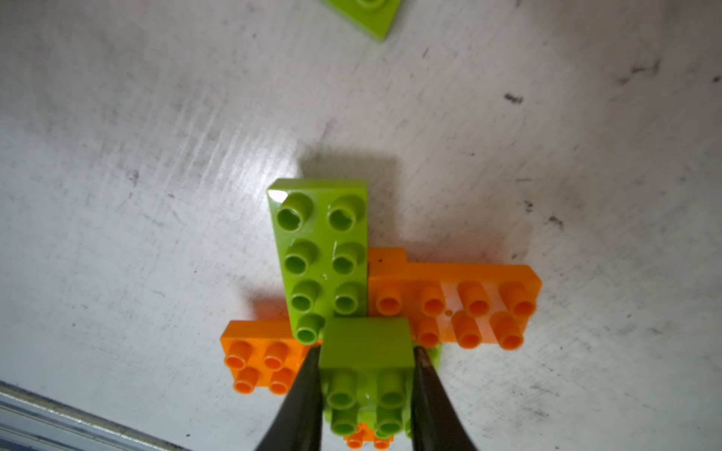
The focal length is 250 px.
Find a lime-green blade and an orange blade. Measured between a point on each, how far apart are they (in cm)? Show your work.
Lime-green blade: pixel (320, 254), depth ≈ 8.9 cm
Orange blade: pixel (454, 301), depth ≈ 10.0 cm
Offset across the image ≈ 5.4 cm
Depth offset = 10.0 - 8.9 = 1.1 cm
Straight-line distance = sqrt(offset across the image^2 + depth offset^2) = sqrt(5.4^2 + 1.1^2) = 5.5 cm
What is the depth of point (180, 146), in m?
0.09
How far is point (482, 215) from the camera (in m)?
0.11
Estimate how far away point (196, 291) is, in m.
0.12
